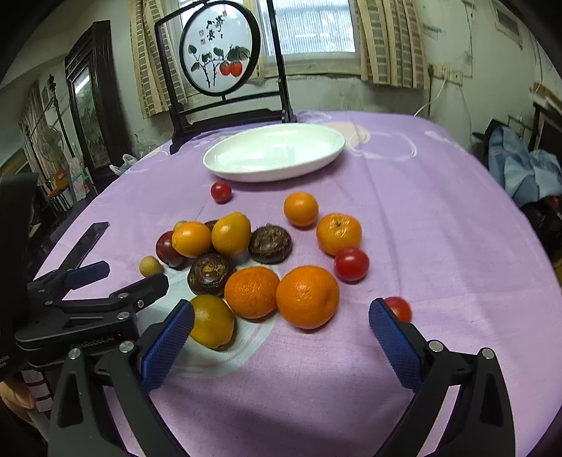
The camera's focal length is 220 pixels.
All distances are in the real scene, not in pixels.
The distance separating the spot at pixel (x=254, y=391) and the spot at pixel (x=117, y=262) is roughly 25 cm.
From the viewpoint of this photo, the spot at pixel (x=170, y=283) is 20 cm away.
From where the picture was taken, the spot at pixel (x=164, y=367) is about 7 cm away.
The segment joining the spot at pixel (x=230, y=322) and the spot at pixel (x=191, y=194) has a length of 25 cm.
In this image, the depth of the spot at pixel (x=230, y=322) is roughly 14 cm.
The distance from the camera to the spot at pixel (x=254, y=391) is 12 cm.
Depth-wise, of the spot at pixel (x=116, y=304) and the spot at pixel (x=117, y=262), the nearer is the spot at pixel (x=116, y=304).
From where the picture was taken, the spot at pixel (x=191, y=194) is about 33 cm away.
